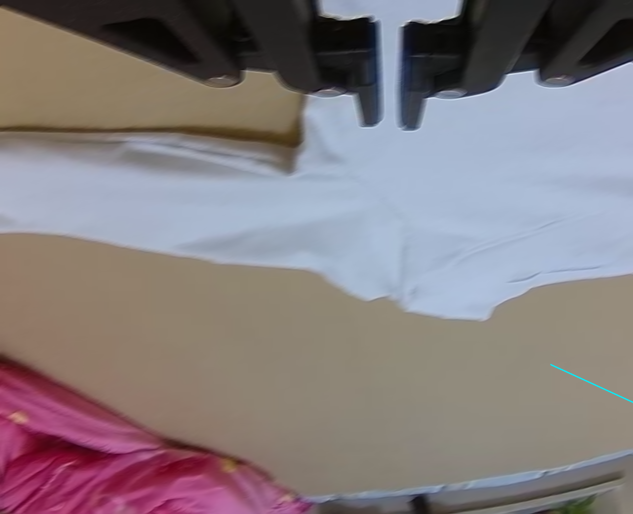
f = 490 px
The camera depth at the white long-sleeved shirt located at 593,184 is 30.7 centimeters.
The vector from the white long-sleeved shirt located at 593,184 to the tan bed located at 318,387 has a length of 44.2 centimeters.
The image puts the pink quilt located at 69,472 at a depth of 72.8 centimeters.
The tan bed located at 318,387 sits 63.5 centimeters from the camera.
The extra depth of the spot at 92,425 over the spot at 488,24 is 65.7 centimeters.
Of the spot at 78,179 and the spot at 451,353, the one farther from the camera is the spot at 451,353.
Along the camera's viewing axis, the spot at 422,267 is 39.0 centimeters out.
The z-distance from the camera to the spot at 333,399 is 67.7 centimeters.
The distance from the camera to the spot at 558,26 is 7.1 centimeters.
